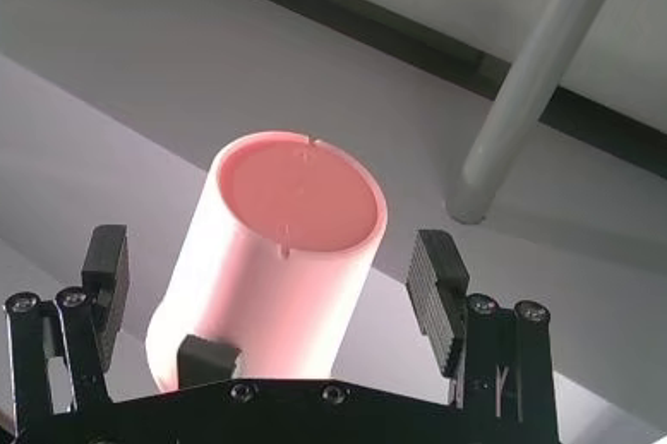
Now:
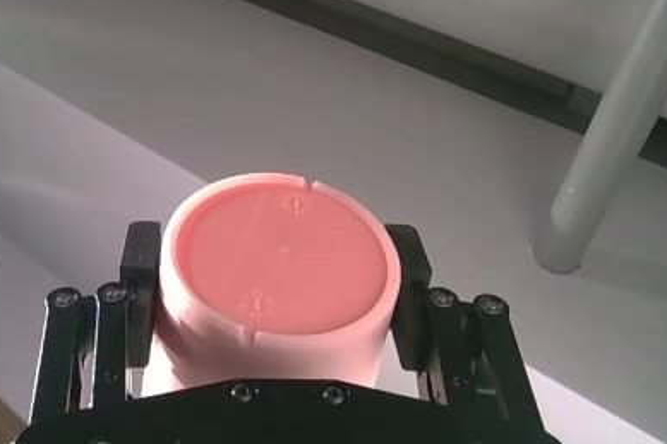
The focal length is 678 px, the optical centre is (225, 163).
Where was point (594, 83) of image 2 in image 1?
[502, 52]
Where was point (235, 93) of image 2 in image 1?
[172, 52]
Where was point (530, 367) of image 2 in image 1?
hidden
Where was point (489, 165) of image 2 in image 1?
[408, 125]
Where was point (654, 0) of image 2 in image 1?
out of view
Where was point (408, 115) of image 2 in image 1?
[336, 77]
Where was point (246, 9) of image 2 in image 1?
out of view
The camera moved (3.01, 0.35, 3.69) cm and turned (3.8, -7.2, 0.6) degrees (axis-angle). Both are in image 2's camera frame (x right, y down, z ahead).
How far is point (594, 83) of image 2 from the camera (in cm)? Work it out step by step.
In image 1: (502, 52)
Lens distortion: small
Without the rotation = (502, 52) rotated by (-3.8, 7.2, -0.6) degrees = (603, 89)
Shift in x = 603 - 594 = 9 px, too small to triangulate
Depth ≈ 81.7 cm
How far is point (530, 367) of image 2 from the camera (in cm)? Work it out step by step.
In image 1: hidden, so can't triangulate
Depth ≈ 61.3 cm
